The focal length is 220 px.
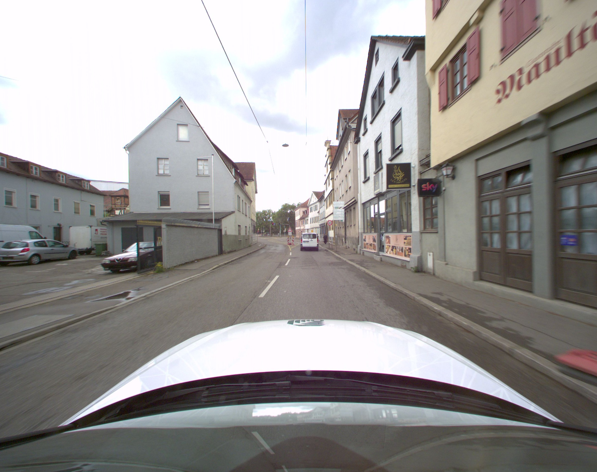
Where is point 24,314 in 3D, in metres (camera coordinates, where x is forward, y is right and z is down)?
(4.71, -5.88, 1.65)

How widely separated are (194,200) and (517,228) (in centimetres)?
2316

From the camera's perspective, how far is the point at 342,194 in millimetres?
23216

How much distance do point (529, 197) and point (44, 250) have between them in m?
22.5

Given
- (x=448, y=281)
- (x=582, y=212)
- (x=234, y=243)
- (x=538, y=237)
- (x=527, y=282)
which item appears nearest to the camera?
(x=582, y=212)

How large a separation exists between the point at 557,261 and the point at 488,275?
4.99 ft

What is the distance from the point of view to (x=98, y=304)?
5497 mm

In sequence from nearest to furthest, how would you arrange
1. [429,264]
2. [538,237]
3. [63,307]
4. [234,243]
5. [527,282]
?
[538,237] < [527,282] < [63,307] < [429,264] < [234,243]

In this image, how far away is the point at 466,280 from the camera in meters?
5.93

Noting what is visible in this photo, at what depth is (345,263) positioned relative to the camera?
489 inches

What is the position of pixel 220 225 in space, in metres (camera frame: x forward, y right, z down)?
(18.57, -6.82, -0.78)

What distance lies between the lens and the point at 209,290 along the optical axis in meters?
6.70

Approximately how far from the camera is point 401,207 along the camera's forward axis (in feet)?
34.2

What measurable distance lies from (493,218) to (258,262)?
11.4m

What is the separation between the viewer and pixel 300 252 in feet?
69.6

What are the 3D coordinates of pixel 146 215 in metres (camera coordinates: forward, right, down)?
(20.25, -14.18, -1.71)

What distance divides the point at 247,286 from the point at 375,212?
974 centimetres

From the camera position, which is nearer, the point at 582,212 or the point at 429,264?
the point at 582,212

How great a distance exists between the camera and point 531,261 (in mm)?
4331

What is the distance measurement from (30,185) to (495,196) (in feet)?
107

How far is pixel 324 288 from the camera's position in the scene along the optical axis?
261 inches

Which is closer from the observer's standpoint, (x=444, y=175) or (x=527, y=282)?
(x=527, y=282)

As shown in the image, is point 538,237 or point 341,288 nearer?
point 538,237
